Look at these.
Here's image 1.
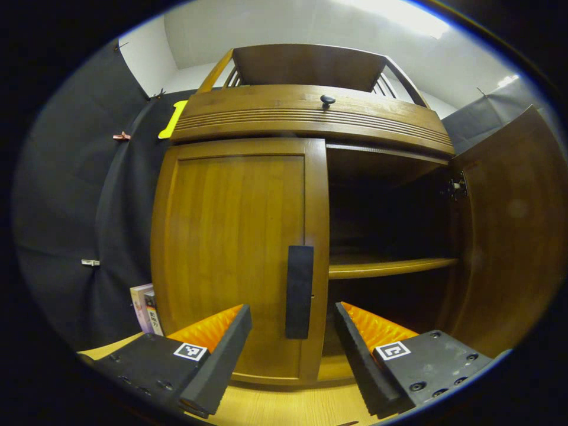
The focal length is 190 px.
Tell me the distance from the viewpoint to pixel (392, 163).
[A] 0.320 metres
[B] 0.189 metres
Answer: [A] 0.320 metres
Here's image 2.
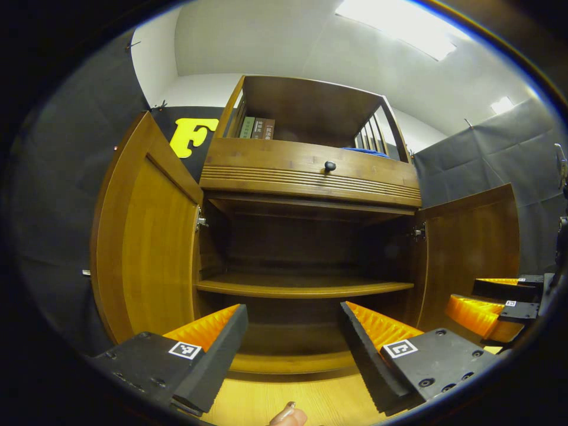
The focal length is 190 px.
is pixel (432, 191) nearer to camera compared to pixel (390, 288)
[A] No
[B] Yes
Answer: [A] No
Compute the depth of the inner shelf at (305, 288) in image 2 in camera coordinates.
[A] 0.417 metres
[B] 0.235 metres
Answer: [A] 0.417 metres
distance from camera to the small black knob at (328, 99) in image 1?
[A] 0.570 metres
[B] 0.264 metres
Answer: [B] 0.264 metres
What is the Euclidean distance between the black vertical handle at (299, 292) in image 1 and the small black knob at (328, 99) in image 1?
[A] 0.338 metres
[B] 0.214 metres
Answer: [A] 0.338 metres
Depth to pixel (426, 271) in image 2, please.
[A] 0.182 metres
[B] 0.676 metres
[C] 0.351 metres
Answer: [C] 0.351 metres
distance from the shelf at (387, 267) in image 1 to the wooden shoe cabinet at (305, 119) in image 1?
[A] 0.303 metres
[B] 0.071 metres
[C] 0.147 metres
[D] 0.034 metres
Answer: [A] 0.303 metres
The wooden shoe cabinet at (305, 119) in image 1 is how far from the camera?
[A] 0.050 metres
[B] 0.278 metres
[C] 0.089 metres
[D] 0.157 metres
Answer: [B] 0.278 metres
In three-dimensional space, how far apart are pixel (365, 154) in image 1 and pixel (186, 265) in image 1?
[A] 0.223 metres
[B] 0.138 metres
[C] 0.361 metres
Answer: [C] 0.361 metres
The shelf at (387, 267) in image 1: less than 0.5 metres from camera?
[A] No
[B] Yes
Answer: [B] Yes
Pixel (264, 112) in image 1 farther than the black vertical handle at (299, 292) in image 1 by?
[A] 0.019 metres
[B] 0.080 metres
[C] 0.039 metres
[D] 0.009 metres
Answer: [B] 0.080 metres
